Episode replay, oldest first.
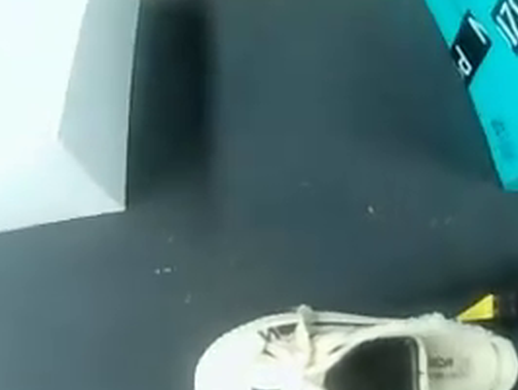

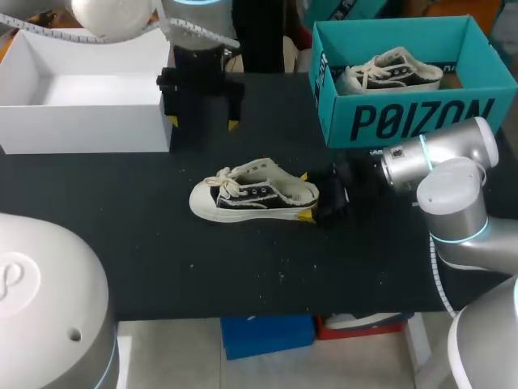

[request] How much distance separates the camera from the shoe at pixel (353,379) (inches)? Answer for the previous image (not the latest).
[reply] From the lens, the shoe at pixel (353,379) is about 9.6 inches away.
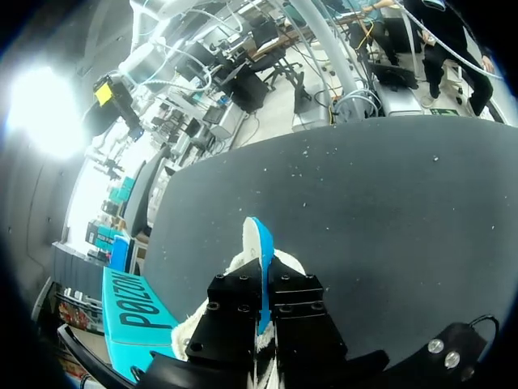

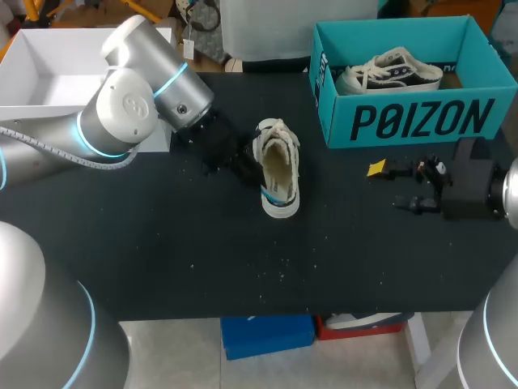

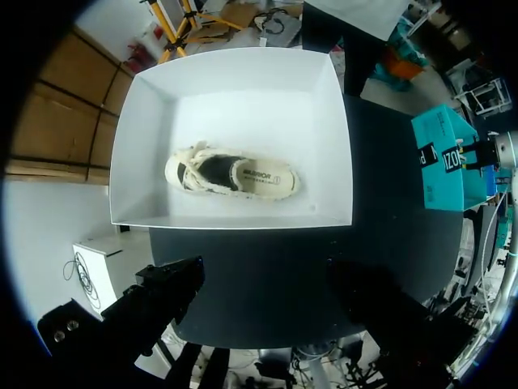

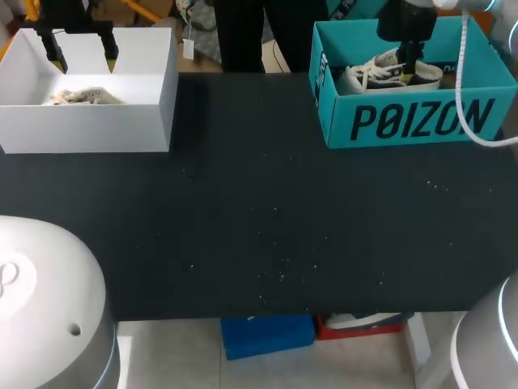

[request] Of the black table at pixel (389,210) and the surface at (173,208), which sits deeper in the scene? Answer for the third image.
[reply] Of the black table at pixel (389,210) and the surface at (173,208), the more distant from the viewpoint is the surface at (173,208).
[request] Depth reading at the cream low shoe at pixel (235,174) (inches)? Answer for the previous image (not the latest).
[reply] The cream low shoe at pixel (235,174) sits 10.1 inches from the camera.
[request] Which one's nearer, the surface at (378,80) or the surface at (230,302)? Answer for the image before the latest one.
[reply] Weighing the surface at (378,80) against the surface at (230,302) for camera distance, the nearer is the surface at (230,302).
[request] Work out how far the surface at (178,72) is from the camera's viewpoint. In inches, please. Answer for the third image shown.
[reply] From the lens, the surface at (178,72) is about 60.1 inches away.
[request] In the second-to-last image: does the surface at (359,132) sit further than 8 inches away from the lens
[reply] Yes
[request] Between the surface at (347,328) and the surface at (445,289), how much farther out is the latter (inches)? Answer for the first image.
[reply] From the viewpoint, the surface at (445,289) is farther than the surface at (347,328) by approximately 3.3 inches.
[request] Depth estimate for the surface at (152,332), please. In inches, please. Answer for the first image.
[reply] The surface at (152,332) sits 12.9 inches from the camera.
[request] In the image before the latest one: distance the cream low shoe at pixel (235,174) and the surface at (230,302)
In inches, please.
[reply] In the real scene, the cream low shoe at pixel (235,174) and the surface at (230,302) are separated by 11.5 inches, point to point.
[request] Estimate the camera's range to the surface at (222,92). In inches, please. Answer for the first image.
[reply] The camera depth at the surface at (222,92) is 16.2 inches.
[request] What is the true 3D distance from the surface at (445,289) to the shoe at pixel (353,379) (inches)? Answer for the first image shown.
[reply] The real-world distance between the surface at (445,289) and the shoe at pixel (353,379) is approximately 5.8 inches.
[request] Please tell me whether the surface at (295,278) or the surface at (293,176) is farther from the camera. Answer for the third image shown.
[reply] Ranking the surface at (295,278) and the surface at (293,176) by depth, the farther comes out as the surface at (293,176).
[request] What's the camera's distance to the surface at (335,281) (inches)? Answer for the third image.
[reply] The camera depth at the surface at (335,281) is 5.6 inches.
